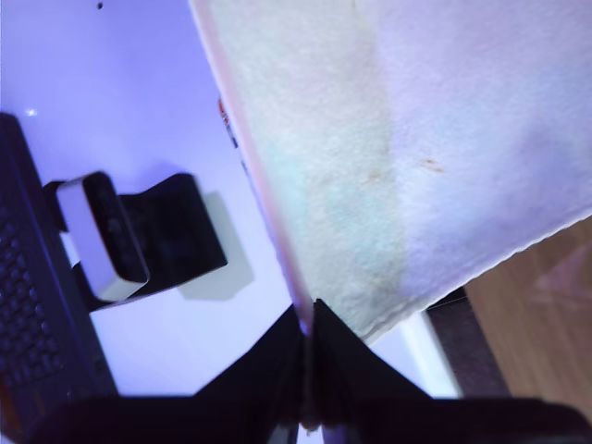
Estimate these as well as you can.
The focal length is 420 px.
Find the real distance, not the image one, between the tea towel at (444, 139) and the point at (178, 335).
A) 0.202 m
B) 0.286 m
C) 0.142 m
B
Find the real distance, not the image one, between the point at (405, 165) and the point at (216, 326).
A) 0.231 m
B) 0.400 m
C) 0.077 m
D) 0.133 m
A
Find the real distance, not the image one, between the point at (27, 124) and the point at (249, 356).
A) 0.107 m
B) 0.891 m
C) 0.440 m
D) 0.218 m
C
